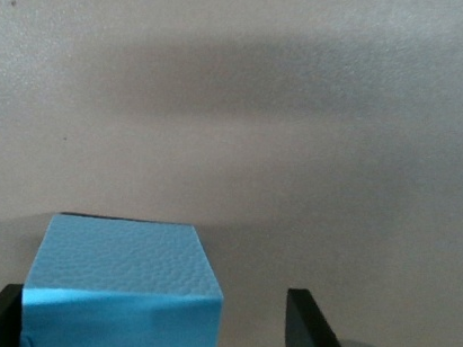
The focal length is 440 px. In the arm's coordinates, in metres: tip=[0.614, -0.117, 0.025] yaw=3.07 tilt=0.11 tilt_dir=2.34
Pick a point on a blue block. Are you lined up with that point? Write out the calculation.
Blue block: pixel (121, 313)
Where the gripper would land: (158, 314)
Gap right in the picture ≈ -0.010 m
Gap up in the picture ≈ 0.019 m
Picture right, in the arm's axes = (cos(yaw), sin(yaw)) = (cos(3.07), sin(3.07)) = (-0.997, 0.072)
Picture up, in the arm's axes = (-sin(yaw), cos(yaw)) = (-0.072, -0.997)
Move = gap right · picture right + gap up · picture up = -0.010 · (-0.997, 0.072) + 0.019 · (-0.072, -0.997) = (0.009, -0.020) m
Goal = tip + move = (0.614, -0.117) + (0.009, -0.020) = (0.623, -0.137) m
Length of the move = √(0.009² + (-0.020)²) = 0.022 m
Lined up (within 0.02 m)? 0.022 ≥ 0.02, so no
